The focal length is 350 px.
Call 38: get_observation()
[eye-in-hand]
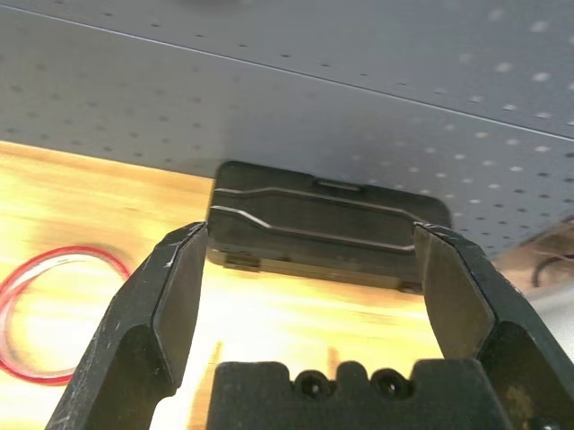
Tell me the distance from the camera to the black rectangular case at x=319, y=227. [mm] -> 266 millimetres
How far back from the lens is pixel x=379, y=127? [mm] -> 247 millimetres
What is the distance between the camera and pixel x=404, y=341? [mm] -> 267 millimetres
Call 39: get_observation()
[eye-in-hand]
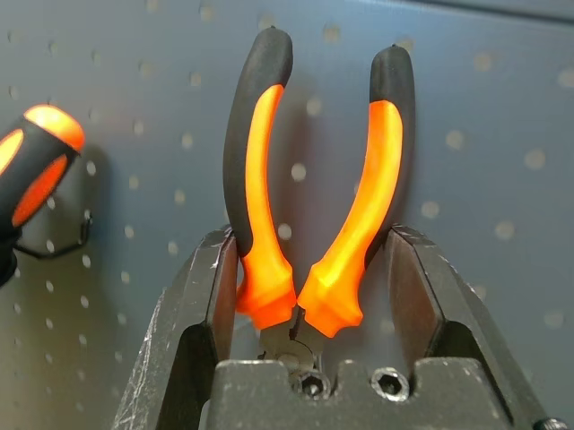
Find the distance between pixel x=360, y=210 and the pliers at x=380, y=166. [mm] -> 17 millimetres
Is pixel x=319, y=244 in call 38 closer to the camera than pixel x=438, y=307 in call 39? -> no
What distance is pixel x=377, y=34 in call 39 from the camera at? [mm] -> 121 millimetres
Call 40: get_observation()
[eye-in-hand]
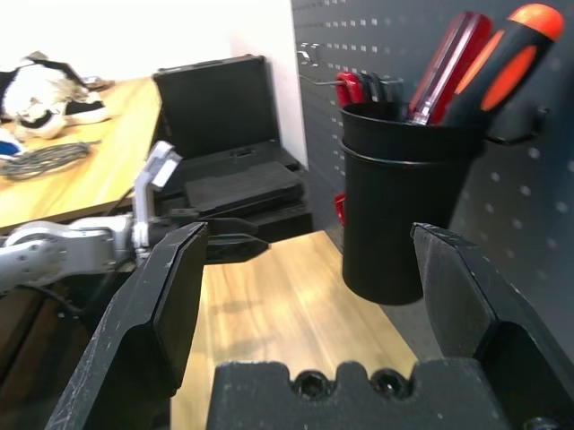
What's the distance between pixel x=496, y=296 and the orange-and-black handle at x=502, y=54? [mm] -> 134 millimetres
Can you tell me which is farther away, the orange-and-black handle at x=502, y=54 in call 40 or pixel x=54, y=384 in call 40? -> pixel x=54, y=384 in call 40
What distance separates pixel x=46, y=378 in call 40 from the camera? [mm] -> 1184 millimetres
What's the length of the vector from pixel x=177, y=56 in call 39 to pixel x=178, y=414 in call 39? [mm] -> 131 millimetres
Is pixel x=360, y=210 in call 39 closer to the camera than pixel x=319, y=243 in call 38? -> yes
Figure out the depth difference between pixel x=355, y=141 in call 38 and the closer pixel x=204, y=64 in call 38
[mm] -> 47 millimetres
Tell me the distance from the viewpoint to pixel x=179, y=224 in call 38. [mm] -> 279 millimetres
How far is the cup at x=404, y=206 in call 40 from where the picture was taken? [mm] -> 196 millimetres
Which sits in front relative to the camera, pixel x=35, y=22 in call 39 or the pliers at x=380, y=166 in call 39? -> the pliers at x=380, y=166 in call 39
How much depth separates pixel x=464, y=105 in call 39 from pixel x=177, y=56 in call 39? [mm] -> 29 millimetres
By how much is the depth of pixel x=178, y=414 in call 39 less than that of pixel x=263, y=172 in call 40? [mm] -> 1039 millimetres
